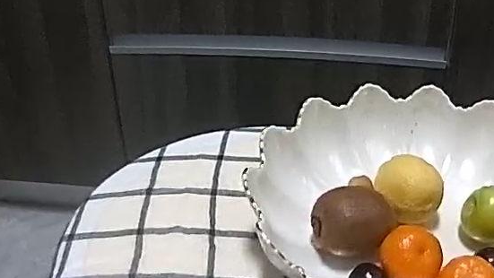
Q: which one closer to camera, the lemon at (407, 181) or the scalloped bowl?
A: The lemon.
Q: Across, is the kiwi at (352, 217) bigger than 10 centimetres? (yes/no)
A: No.
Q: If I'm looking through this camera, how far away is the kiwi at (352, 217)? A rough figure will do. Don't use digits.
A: Forty centimetres.
